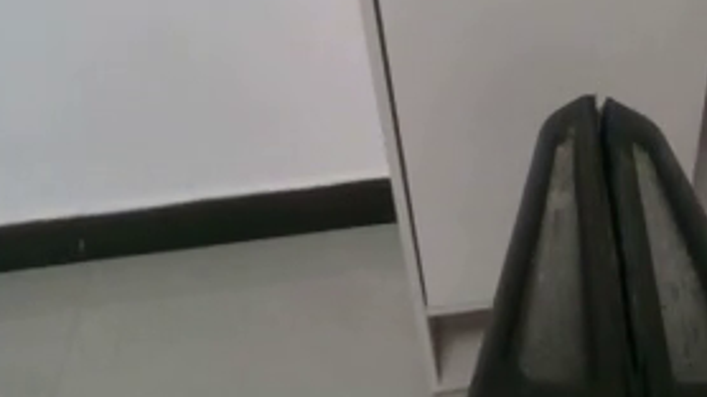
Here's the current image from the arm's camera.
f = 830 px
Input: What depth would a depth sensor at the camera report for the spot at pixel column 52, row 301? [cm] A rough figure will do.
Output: 111cm
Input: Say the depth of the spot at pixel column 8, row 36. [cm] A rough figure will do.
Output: 93cm
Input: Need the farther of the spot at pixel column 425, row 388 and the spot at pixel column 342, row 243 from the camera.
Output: the spot at pixel column 342, row 243
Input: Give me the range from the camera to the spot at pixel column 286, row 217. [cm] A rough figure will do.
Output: 109cm
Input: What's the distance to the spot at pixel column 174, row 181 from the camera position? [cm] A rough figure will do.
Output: 106cm
